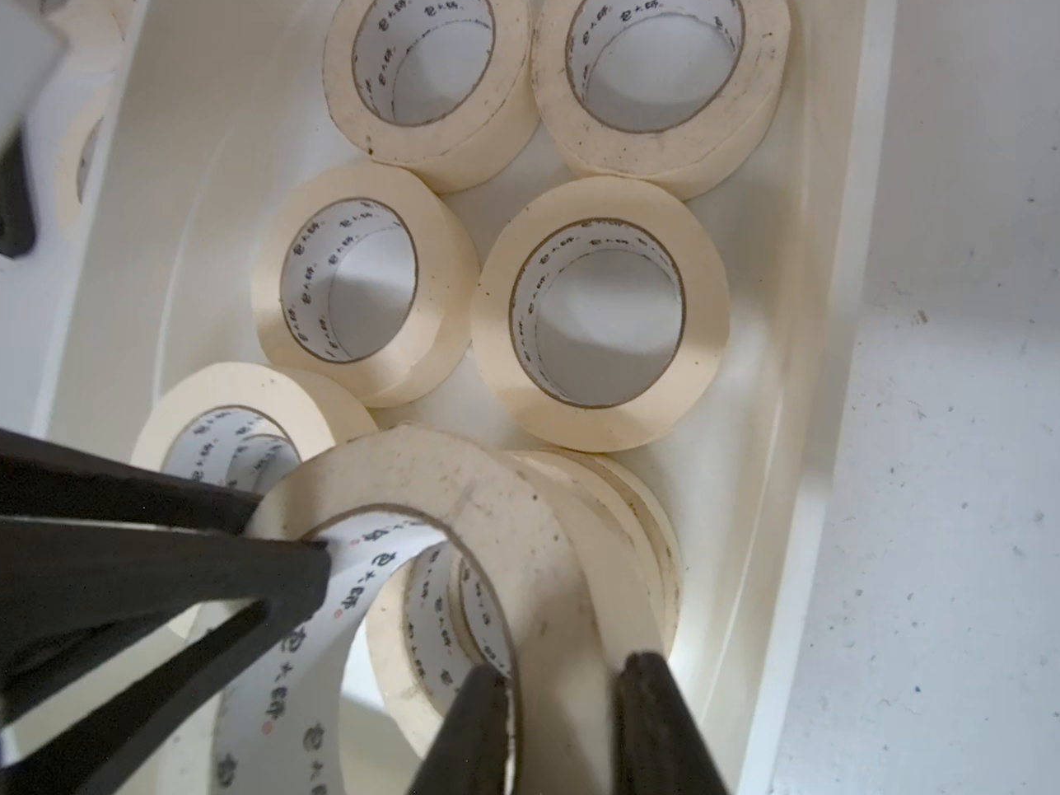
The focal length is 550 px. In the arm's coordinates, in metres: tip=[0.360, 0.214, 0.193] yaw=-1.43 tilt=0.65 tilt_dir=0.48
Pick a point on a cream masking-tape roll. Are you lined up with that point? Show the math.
Cream masking-tape roll: at (725, 16)
Going straight down, the gripper lands at: (575, 707)
Error right in the image ≈ 0.041 m
Error up in the image ≈ 0.238 m
Image right, in the arm's axes = (cos(yaw), sin(yaw)) = (cos(-1.43), sin(-1.43)) = (0.140, -0.990)
Image up, in the arm's axes = (-sin(yaw), cos(yaw)) = (0.990, 0.140)
Move = error right × image right + error up × image up = 0.041 × (0.140, -0.990) + 0.238 × (0.990, 0.140) = (0.241, -0.007) m
Goal = tip + move = (0.360, 0.214) + (0.241, -0.007) = (0.601, 0.207) m
Length of the move = √(0.241² + (-0.007)²) = 0.241 m
Lined up (within 0.02 m)? 0.241 ≥ 0.02, so no
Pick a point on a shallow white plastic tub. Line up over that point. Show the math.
Shallow white plastic tub: at (225, 130)
Going straight down, the gripper lands at: (575, 707)
Error right in the image ≈ -0.226 m
Error up in the image ≈ 0.211 m
Image right, in the arm's axes = (cos(yaw), sin(yaw)) = (cos(-1.43), sin(-1.43)) = (0.140, -0.990)
Image up, in the arm's axes = (-sin(yaw), cos(yaw)) = (0.990, 0.140)
Move = error right × image right + error up × image up = -0.226 × (0.140, -0.990) + 0.211 × (0.990, 0.140) = (0.177, 0.253) m
Goal = tip + move = (0.360, 0.214) + (0.177, 0.253) = (0.537, 0.467) m
Length of the move = √(0.177² + 0.253²) = 0.309 m
Lined up before moving (within 0.02 m)? 0.309 ≥ 0.02, so no
